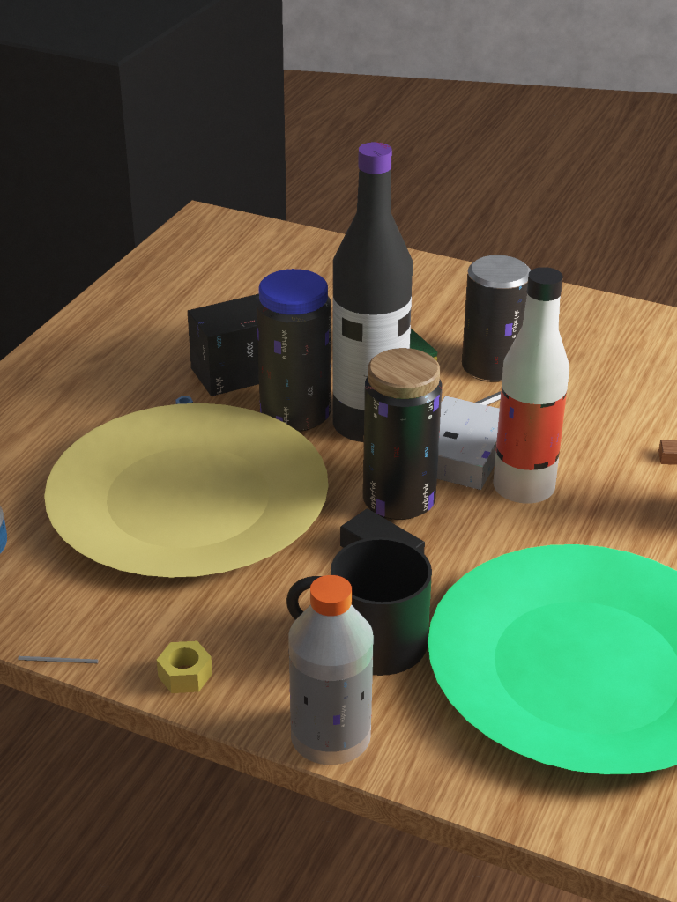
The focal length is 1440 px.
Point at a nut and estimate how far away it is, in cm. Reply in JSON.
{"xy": [184, 676], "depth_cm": 115.6}
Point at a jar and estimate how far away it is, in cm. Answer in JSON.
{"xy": [401, 433], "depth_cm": 128.0}
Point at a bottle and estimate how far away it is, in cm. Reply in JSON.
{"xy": [331, 676], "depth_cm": 104.9}
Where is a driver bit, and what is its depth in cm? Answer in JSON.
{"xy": [57, 660], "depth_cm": 119.3}
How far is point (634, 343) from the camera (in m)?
1.596
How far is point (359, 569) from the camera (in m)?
1.215
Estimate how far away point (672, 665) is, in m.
1.189
